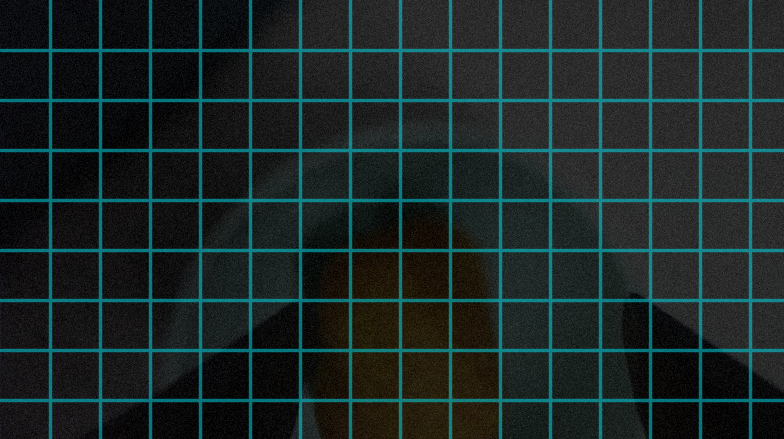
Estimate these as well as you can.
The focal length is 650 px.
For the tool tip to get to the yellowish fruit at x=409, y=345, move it 0.6 inches to the left, 1.2 inches down and 1.2 inches forward.
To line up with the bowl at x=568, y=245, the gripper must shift right.
